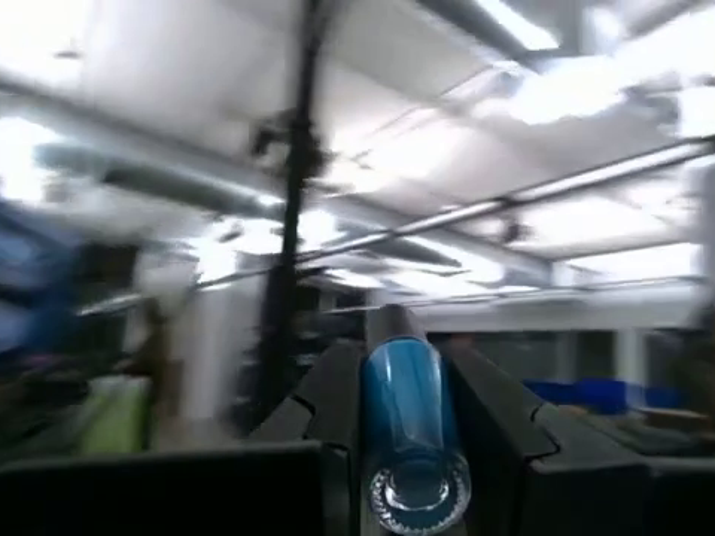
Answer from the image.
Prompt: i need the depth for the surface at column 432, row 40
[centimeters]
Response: Estimated at 239 cm.

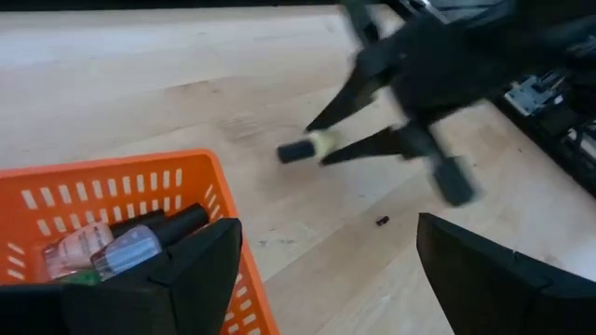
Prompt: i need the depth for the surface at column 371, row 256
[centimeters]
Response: Estimated at 25 cm.

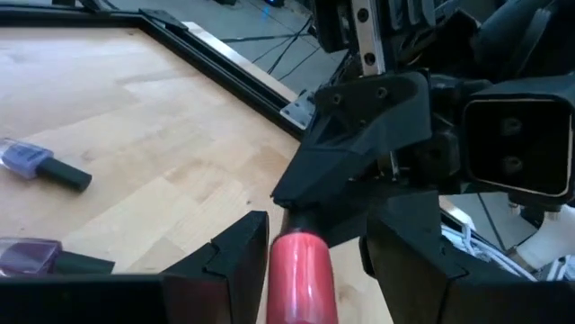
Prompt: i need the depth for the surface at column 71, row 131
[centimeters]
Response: Estimated at 26 cm.

